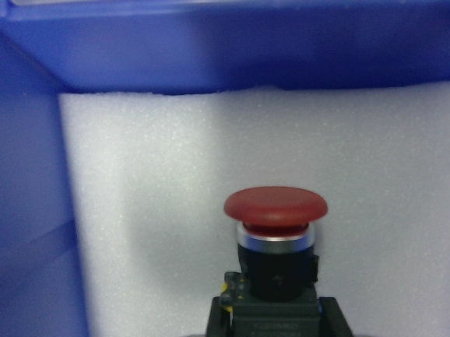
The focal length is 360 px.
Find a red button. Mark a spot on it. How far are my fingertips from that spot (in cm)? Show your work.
Where the fingertips would meet: pixel (279, 317), depth ≈ 16.0 cm
Red button: pixel (270, 210), depth ≈ 12.6 cm
Ahead = object depth − fingertip depth = 12.6 − 16.0 = -3.4 cm
Right of the fingertips ≈ -0.6 cm
Down from the fingertips ≈ -5.0 cm
Total distance = √(ahead² + right² + down²) = √((-3.4)² + (-0.6)² + (-5.0)²) = 6.1 cm
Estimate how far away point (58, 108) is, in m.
0.144
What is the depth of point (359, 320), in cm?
16.7
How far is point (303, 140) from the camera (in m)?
0.153
